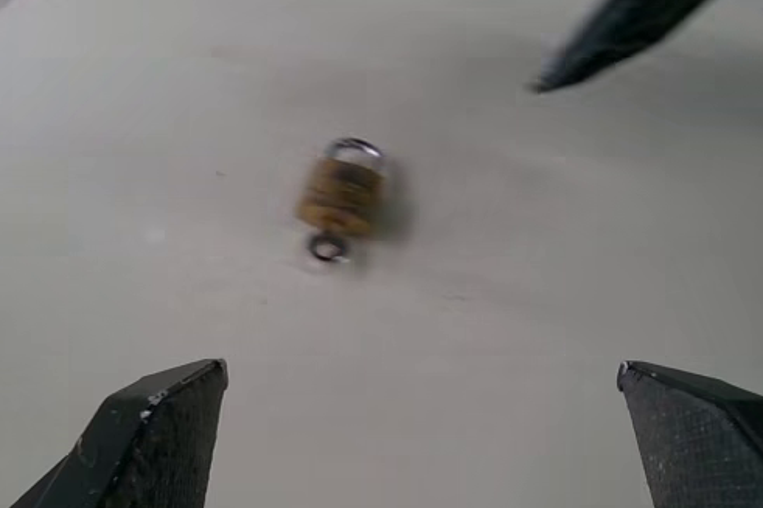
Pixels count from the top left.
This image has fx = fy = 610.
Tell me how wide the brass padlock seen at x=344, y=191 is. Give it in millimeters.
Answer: 25 mm
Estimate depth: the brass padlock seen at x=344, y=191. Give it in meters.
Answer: 0.194 m
